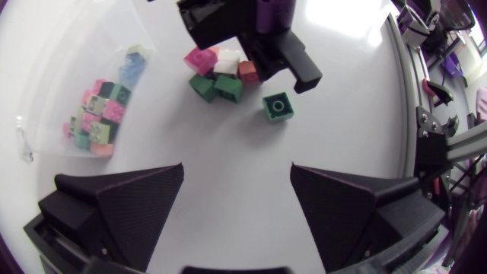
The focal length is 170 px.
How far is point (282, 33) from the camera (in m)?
0.139
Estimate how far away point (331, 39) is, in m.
0.252
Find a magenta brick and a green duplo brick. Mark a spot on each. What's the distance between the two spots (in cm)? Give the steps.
Magenta brick: pixel (202, 59), depth ≈ 20.5 cm
Green duplo brick: pixel (202, 84), depth ≈ 21.8 cm
Offset in the image plane ≈ 2.9 cm
Depth offset = 21.8 - 20.5 = 1.3 cm
Total distance = √(offset in the image plane² + depth offset²) = √(2.9² + 1.3²) = 3.2 cm
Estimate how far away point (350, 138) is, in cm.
20.4
